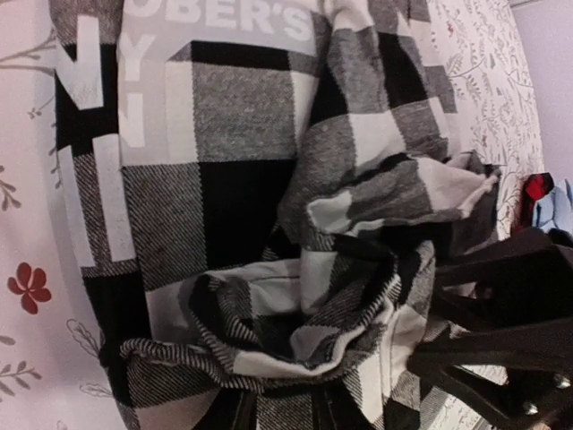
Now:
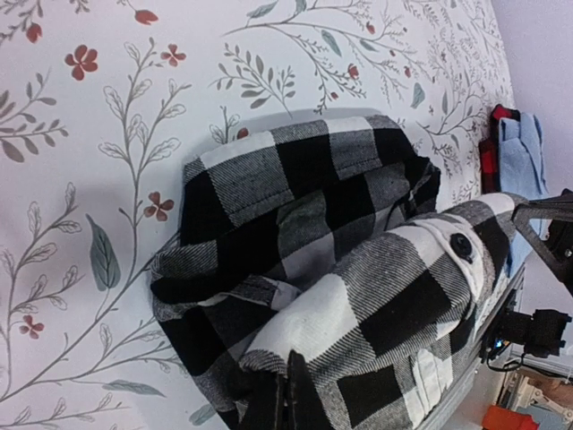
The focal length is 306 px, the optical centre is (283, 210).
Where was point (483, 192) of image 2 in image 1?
hidden
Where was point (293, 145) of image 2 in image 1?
hidden
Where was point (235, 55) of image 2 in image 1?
hidden
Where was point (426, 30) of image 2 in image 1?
[469, 112]
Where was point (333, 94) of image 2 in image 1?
hidden
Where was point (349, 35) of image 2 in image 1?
hidden
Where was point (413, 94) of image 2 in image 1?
hidden
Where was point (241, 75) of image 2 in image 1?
hidden
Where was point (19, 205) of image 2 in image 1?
out of view
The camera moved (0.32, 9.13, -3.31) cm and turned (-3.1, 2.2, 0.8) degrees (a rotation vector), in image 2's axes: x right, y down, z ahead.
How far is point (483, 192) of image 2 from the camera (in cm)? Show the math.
Same point in image 1: hidden, so can't triangulate
Depth ≈ 35.8 cm
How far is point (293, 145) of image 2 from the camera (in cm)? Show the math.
Same point in image 1: hidden, so can't triangulate
Depth ≈ 15.6 cm
